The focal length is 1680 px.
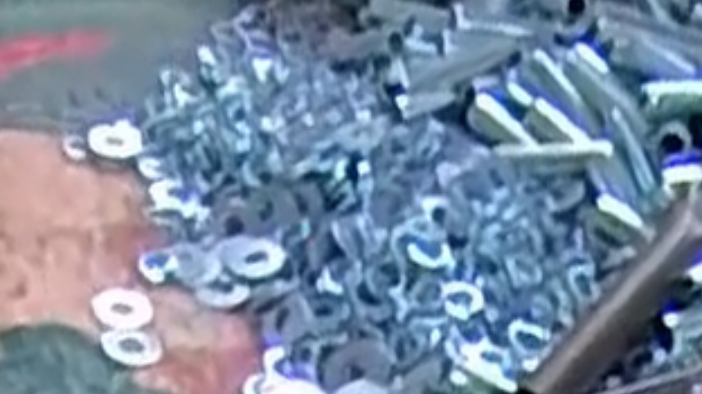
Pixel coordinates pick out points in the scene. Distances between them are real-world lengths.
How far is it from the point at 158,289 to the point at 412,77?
15.0 centimetres

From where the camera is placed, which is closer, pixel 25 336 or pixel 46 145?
pixel 25 336

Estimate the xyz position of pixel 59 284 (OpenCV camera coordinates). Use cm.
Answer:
(-9.3, 2.8, 54.1)

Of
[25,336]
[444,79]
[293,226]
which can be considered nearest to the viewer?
[25,336]

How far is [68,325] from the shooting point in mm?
522

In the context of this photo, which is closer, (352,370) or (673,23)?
(352,370)

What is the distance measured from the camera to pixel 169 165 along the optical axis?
60.0 centimetres

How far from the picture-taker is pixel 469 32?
0.664 metres

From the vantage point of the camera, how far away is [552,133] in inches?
23.41

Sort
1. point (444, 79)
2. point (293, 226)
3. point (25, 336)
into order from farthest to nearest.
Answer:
1. point (444, 79)
2. point (293, 226)
3. point (25, 336)

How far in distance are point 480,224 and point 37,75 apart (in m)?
0.188

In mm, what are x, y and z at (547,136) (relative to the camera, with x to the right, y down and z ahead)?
(70, -22, 597)

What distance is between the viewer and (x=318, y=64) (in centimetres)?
66.7

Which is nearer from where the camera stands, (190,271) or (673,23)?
(190,271)

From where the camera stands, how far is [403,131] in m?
0.605

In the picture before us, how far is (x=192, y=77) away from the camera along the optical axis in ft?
2.088

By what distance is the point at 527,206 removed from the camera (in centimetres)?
56.8

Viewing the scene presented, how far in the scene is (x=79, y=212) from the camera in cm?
56.6

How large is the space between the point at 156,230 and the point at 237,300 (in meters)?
0.044

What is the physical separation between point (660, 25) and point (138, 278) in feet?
0.809

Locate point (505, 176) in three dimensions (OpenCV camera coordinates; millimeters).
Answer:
(53, -7, 577)

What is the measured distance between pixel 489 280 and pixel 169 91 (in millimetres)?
160
